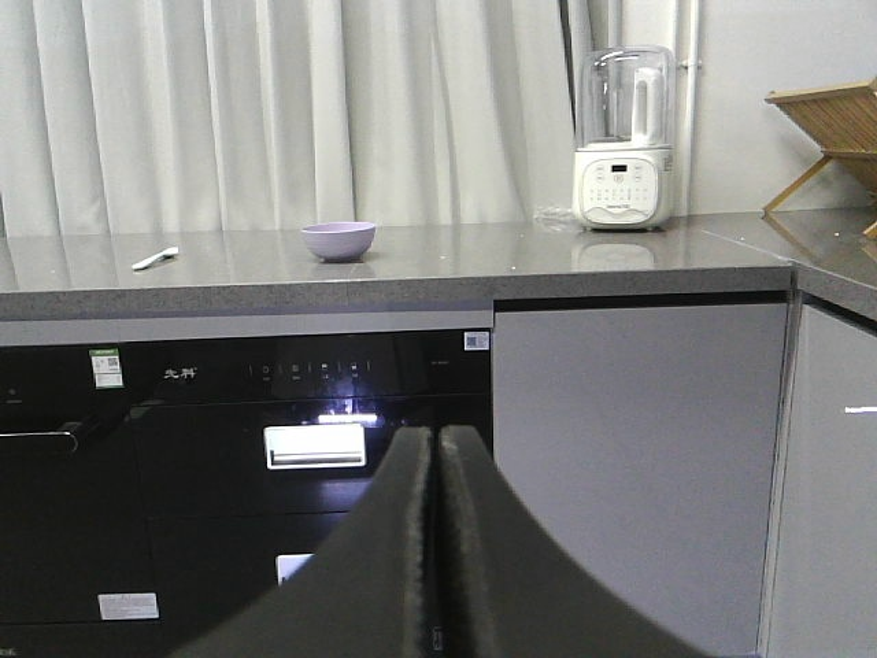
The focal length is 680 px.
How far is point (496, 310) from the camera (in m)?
1.073
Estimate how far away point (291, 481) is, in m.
1.143
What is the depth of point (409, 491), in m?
0.093
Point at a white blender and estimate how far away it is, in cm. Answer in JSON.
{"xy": [622, 191], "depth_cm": 137.2}
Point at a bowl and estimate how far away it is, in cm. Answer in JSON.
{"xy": [336, 240], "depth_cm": 114.9}
